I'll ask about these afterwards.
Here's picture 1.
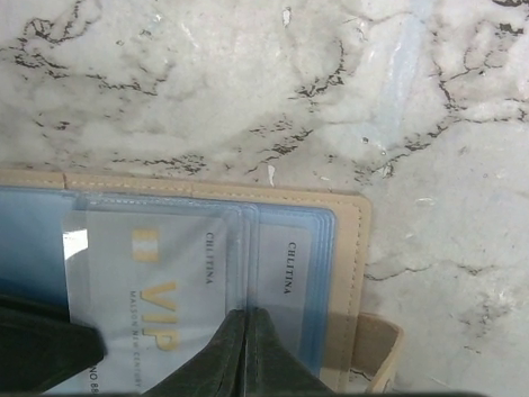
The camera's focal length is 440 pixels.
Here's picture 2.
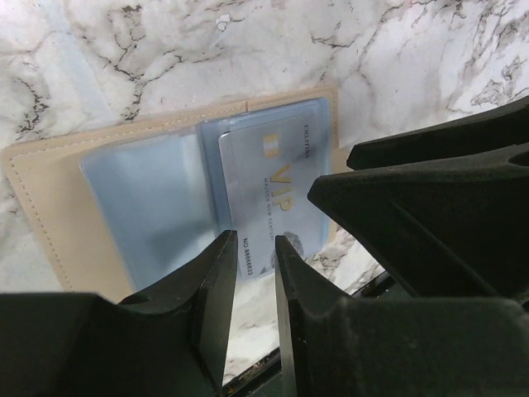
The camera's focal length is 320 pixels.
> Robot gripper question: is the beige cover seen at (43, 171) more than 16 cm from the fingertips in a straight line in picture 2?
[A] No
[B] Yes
[A] No
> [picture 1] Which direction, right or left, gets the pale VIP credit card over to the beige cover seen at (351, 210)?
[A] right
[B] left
[A] right
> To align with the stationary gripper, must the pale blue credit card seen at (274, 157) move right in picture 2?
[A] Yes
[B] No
[B] No
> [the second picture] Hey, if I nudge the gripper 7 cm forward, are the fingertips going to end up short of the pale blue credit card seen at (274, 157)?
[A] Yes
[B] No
[B] No
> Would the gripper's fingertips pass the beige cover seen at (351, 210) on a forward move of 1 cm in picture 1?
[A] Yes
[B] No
[B] No
